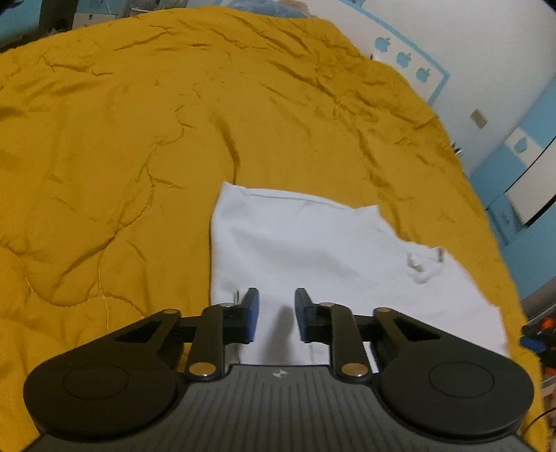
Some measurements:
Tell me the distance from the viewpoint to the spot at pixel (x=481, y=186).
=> approx. 1590 millimeters
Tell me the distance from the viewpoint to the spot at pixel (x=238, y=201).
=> approx. 243 millimeters
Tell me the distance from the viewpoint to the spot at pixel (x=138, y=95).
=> approx. 291 millimeters
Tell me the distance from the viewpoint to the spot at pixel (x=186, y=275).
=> approx. 182 millimeters
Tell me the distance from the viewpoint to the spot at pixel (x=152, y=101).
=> approx. 295 millimeters
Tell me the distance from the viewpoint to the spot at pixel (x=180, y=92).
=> approx. 342 millimeters
